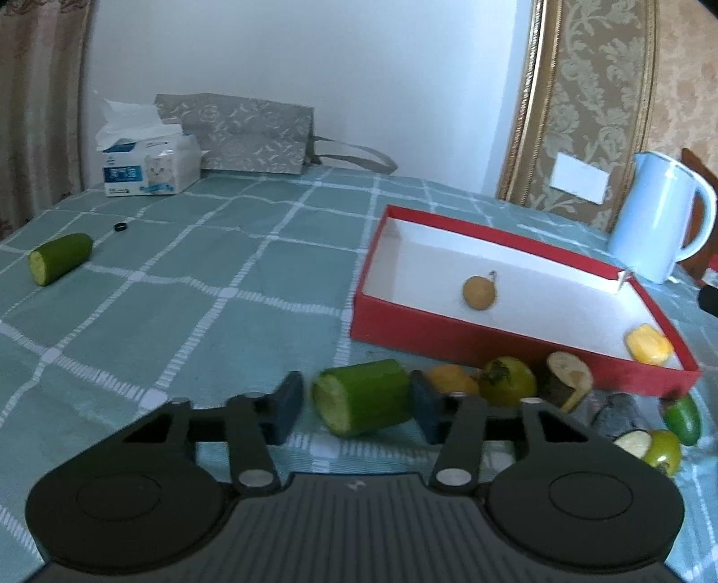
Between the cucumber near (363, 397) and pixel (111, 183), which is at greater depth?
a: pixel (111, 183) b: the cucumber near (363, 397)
a
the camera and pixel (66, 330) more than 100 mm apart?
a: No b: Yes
b
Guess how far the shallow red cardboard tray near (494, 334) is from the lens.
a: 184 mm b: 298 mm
a
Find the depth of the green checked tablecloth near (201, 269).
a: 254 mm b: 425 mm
a
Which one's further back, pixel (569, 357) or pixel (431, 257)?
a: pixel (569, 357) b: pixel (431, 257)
b
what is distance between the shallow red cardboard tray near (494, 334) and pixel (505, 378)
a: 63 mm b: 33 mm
b
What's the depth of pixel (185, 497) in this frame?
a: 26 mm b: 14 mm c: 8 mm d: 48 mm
d
